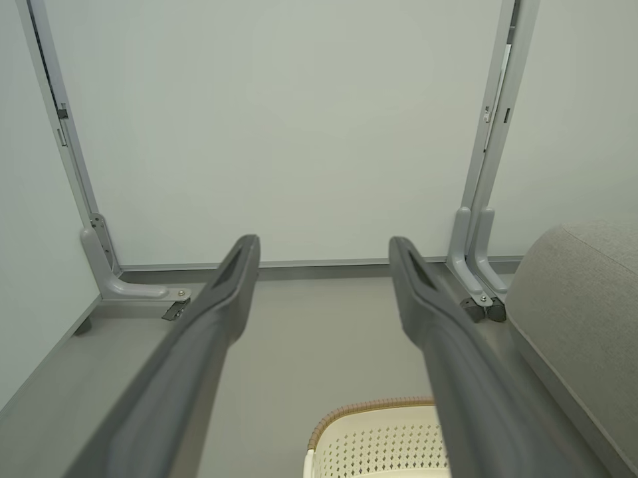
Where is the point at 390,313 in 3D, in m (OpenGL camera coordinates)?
(0.186, -0.192, -0.855)

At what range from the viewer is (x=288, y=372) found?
2.288ft

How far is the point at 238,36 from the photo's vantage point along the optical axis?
65.4 centimetres

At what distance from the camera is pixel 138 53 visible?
2.131 feet

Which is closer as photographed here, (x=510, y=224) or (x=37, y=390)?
(x=37, y=390)

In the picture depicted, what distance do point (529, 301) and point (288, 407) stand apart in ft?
1.647

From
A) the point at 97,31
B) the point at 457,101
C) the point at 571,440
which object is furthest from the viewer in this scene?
the point at 457,101

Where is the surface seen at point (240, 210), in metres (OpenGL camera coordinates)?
(-0.202, 0.074, -0.838)

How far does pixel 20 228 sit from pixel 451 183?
92.8 cm

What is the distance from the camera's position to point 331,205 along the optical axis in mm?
855

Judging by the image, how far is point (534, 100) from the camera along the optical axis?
76.8cm

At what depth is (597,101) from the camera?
0.778 meters

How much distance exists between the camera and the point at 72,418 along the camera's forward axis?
593mm

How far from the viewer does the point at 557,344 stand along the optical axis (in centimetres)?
55.5

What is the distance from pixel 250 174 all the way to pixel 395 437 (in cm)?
61.8

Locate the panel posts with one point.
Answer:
(64, 131)

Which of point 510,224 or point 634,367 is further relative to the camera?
point 510,224

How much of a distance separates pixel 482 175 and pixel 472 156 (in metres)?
0.064
